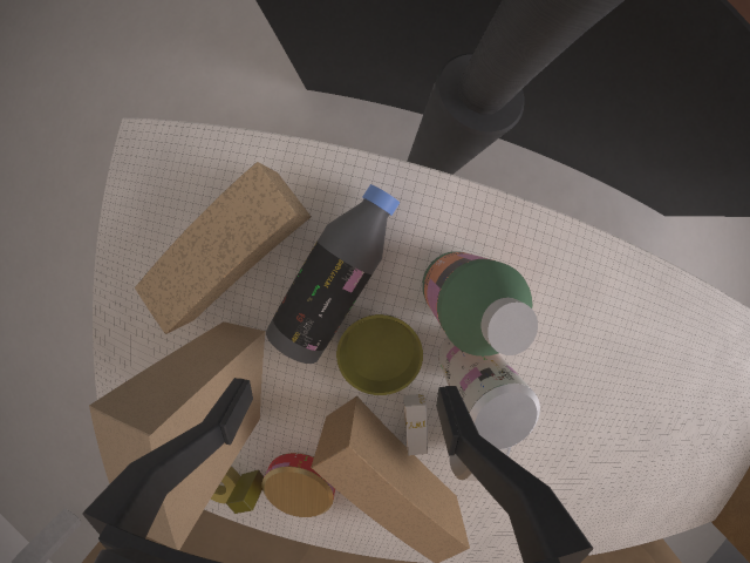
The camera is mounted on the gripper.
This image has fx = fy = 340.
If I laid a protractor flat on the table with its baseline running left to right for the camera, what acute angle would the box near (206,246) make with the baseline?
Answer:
roughly 37 deg
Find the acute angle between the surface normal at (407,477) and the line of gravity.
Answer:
roughly 90 deg
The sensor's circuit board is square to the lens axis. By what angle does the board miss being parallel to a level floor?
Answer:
roughly 9 deg
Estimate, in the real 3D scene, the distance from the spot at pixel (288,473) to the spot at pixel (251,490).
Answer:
roughly 2.4 in
